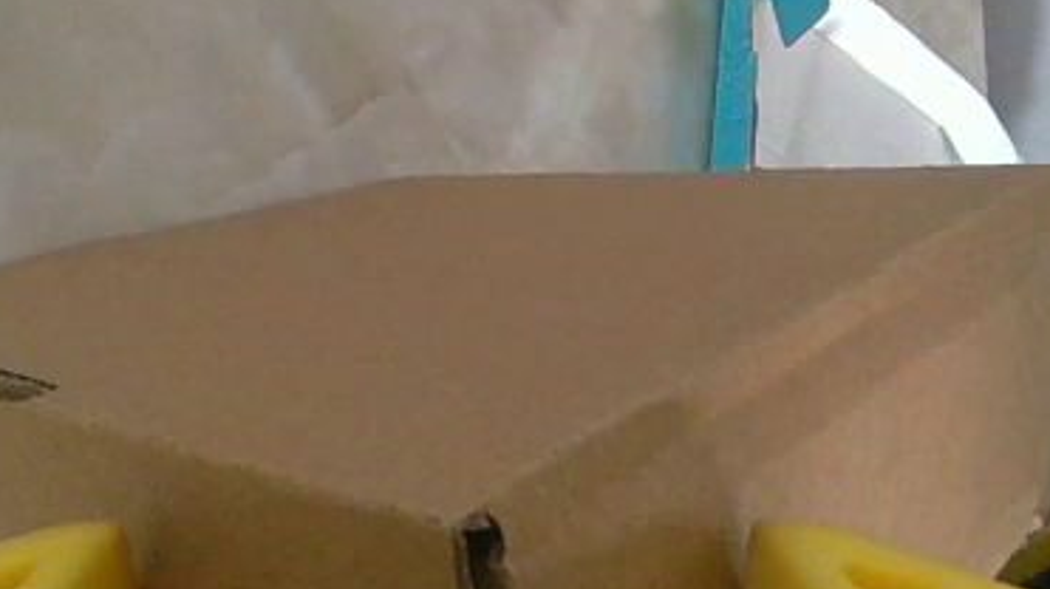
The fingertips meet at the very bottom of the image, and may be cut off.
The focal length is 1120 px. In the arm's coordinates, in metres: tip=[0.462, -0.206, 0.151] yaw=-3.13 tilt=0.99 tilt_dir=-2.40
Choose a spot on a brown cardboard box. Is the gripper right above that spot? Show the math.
Brown cardboard box: pixel (440, 445)
Spot straight below the gripper: (435, 580)
Gap right in the image ≈ -0.008 m
Gap up in the image ≈ 0.012 m
Image right, in the arm's axes = (cos(yaw), sin(yaw)) = (cos(-3.13), sin(-3.13)) = (-1.000, -0.012)
Image up, in the arm's axes = (-sin(yaw), cos(yaw)) = (0.012, -1.000)
Move = gap right × image right + gap up × image up = -0.008 × (-1.000, -0.012) + 0.012 × (0.012, -1.000) = (0.008, -0.012) m
New position = tip + move = (0.462, -0.206) + (0.008, -0.012) = (0.470, -0.218) m
Length of the move = √(0.008² + (-0.012)²) = 0.014 m
Lined up (within 0.02 m)? 0.014 < 0.02, so yes
